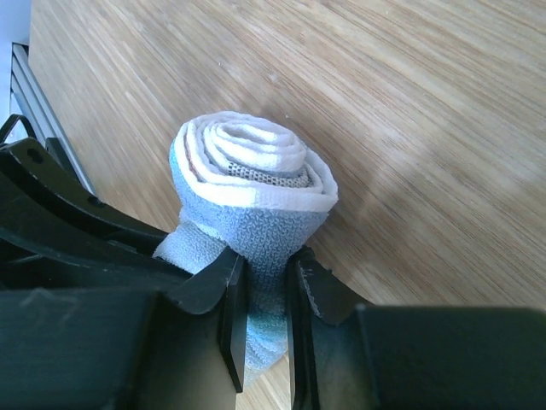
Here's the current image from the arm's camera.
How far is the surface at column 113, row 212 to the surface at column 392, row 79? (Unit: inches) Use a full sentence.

The distance from the surface at column 113, row 212 to the surface at column 392, row 79 is 5.4 in.

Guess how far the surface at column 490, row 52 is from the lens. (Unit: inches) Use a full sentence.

The range from the camera to the surface at column 490, row 52 is 4.0 in.

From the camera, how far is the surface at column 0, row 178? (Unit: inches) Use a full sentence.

The surface at column 0, row 178 sits 5.0 in from the camera.

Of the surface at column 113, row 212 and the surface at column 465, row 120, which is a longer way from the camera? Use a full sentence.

Between the surface at column 113, row 212 and the surface at column 465, row 120, the object deeper in the scene is the surface at column 113, row 212.

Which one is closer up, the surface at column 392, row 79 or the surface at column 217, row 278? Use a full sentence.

Of the surface at column 392, row 79 and the surface at column 217, row 278, the shallower in depth is the surface at column 217, row 278.

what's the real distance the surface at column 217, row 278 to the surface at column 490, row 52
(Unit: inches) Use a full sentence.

The surface at column 217, row 278 and the surface at column 490, row 52 sit about 4.2 in from each other.

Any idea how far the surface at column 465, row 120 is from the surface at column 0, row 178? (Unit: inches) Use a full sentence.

The actual distance between the surface at column 465, row 120 and the surface at column 0, row 178 is close to 6.6 in.

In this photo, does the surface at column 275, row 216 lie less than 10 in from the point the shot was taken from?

yes

